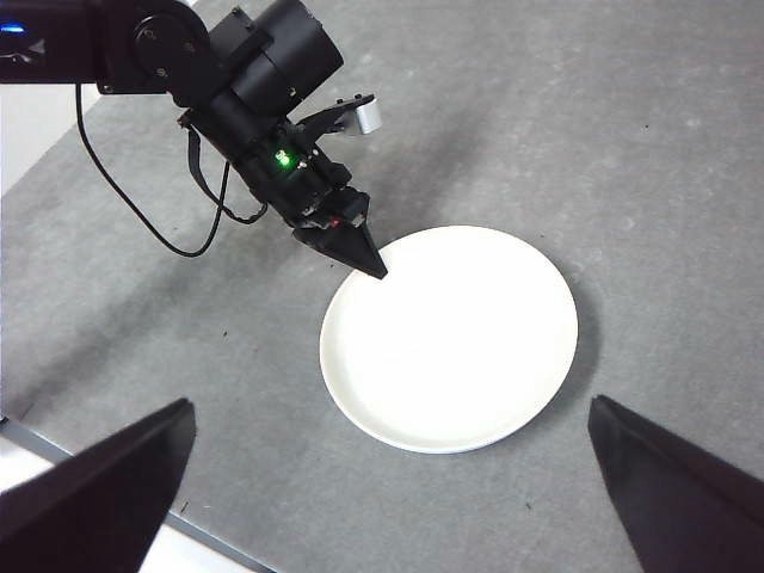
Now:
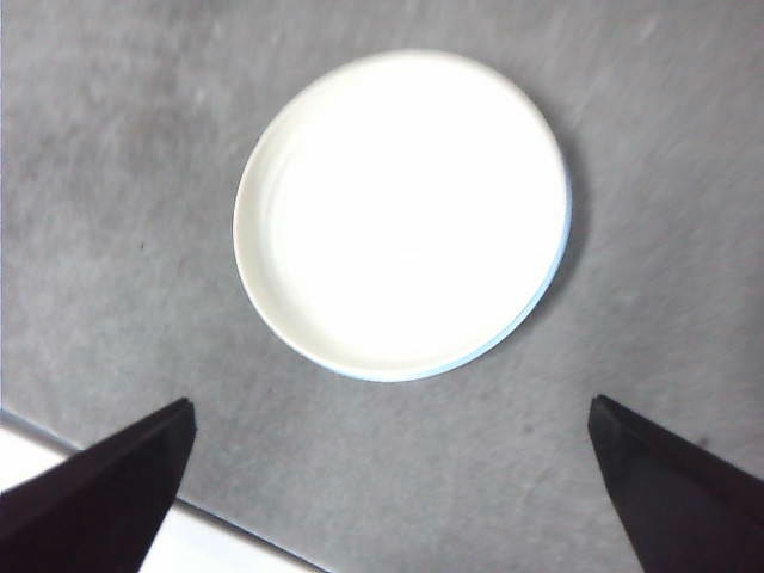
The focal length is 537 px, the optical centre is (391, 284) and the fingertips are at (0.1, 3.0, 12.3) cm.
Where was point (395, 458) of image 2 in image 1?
[419, 523]
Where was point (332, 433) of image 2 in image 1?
[368, 499]
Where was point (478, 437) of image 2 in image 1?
[488, 510]
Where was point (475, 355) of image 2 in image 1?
[493, 440]
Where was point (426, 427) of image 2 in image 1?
[446, 499]
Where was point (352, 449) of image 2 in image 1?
[383, 512]
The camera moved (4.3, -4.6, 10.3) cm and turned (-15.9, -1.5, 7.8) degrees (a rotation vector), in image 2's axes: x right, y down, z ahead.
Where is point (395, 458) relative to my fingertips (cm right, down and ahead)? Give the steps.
Match in image 1: (419, 523)
Lens distortion: small
Corrected for the turn = (419, 523) rotated by (15.9, 1.5, -7.8) degrees = (451, 355)
Parallax in y = 355 - 458 = -103 px
Pixels from centre = 355 - 284 = 71 px
Depth = (focal length * move down - pixels from centre * move ahead) / parallax = (537 * (-4.6) - 71 * 10.3) / (-103) = (-2470.2 - 731.3) / (-103) = -3201.5 / (-103) = 31.1 cm
Right of the camera = (x - centre x) * depth / focal length = (395 - 391) * 31.1 / 537 = 0.2 cm
Down from the camera = (y - centre y) * depth / focal length = (458 - 284) * 31.1 / 537 = 10.1 cm
From the fingertips = (right, down, depth) - fingertips = (0.2, 10.1, 31.1) - (0.1, 3.0, 12.3) = (0.1, 7.1, 18.8) cm
Between the fingers? no
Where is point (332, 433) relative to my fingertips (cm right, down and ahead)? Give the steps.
Match in image 1: (368, 499)
Lens distortion: small
Corrected for the turn = (368, 499) rotated by (15.9, 1.5, -7.8) degrees = (401, 340)
Parallax in y = 340 - 433 = -93 px
Pixels from centre = 340 - 284 = 56 px
Depth = (focal length * move down - pixels from centre * move ahead) / parallax = (537 * (-4.6) - 56 * 10.3) / (-93) = (-2470.2 - 576.8) / (-93) = -3047 / (-93) = 32.8 cm
Right of the camera = (x - centre x) * depth / focal length = (332 - 391) * 32.8 / 537 = -3.6 cm
Down from the camera = (y - centre y) * depth / focal length = (433 - 284) * 32.8 / 537 = 9.1 cm
From the fingertips = (right, down, depth) - fingertips = (-3.6, 9.1, 32.8) - (0.1, 3.0, 12.3) = (-3.7, 6.1, 20.5) cm
Between the fingers? no
